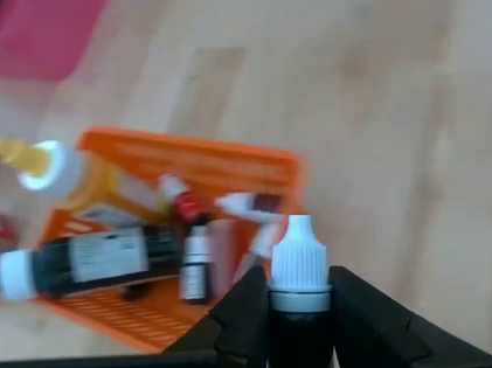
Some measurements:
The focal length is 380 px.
[request] Which is horizontally closer to the image's left edge, the yellow-capped bottle at (62, 175) or the white cap at (298, 259)?
[reply] The yellow-capped bottle
[request] To shift a digital zoom from framing the yellow-capped bottle at (62, 175) to framing the white cap at (298, 259), which horizontal direction must the view pan in the image, right or left?
[reply] Right
[request] Moving the white cap at (298, 259) and the yellow-capped bottle at (62, 175) only sideways so that one eclipses the other as seen from the camera, which gets eclipsed, the yellow-capped bottle at (62, 175) or the white cap at (298, 259)?
[reply] The yellow-capped bottle
